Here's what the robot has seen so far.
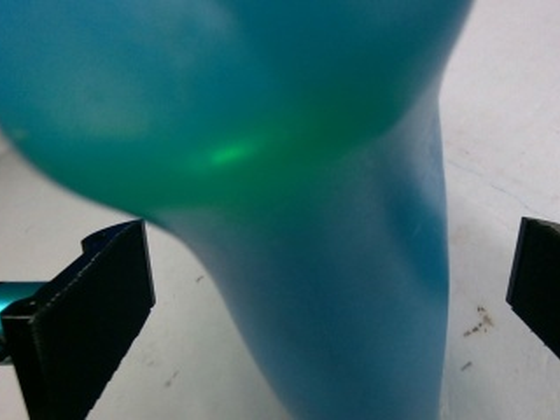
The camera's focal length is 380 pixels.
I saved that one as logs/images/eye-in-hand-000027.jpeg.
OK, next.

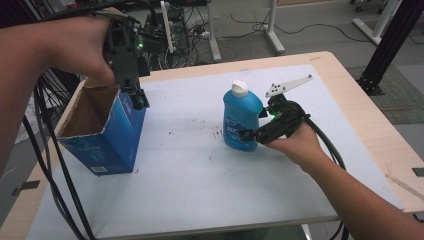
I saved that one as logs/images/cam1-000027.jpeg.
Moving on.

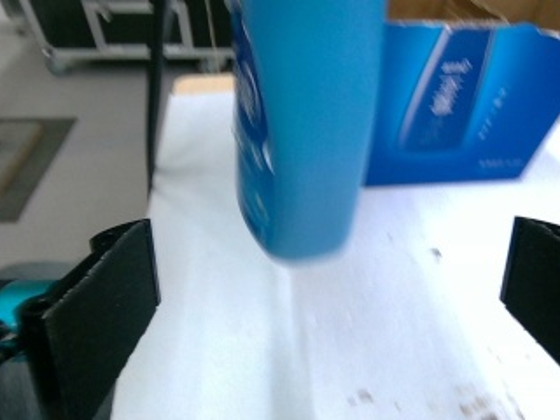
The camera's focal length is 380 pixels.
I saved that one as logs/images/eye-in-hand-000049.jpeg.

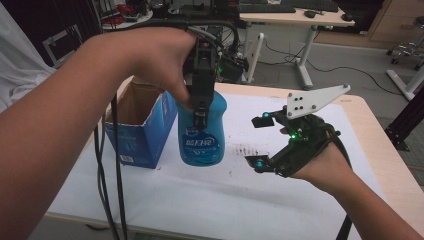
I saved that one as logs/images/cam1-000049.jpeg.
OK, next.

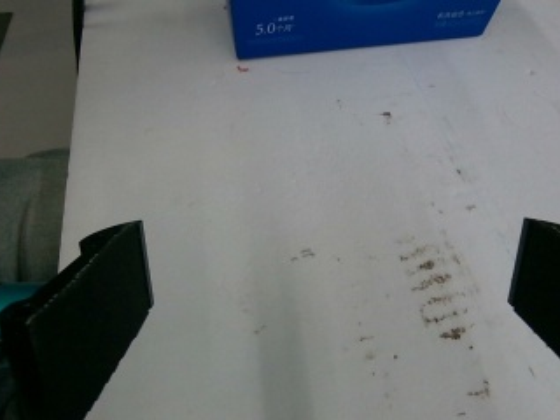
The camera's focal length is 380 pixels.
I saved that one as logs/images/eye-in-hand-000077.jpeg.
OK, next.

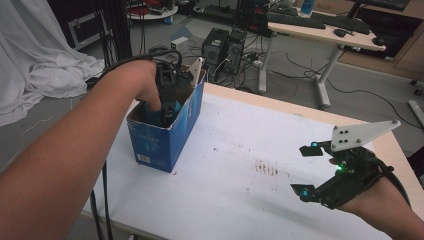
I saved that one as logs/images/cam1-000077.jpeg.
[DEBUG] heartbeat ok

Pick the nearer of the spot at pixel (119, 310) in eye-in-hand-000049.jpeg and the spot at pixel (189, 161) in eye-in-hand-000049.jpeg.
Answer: spot at pixel (119, 310) in eye-in-hand-000049.jpeg
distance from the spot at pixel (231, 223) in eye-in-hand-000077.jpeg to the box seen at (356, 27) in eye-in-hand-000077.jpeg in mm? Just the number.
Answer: 214
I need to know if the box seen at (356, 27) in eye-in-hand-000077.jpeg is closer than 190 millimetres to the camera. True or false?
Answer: False.
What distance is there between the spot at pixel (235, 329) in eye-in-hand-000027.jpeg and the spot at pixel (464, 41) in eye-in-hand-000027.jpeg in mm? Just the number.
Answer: 260
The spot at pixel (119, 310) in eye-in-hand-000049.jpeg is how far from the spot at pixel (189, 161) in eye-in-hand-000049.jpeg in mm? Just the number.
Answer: 348
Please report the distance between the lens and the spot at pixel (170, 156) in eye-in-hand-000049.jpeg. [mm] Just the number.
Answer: 423
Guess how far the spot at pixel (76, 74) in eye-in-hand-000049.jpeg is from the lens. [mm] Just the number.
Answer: 1916
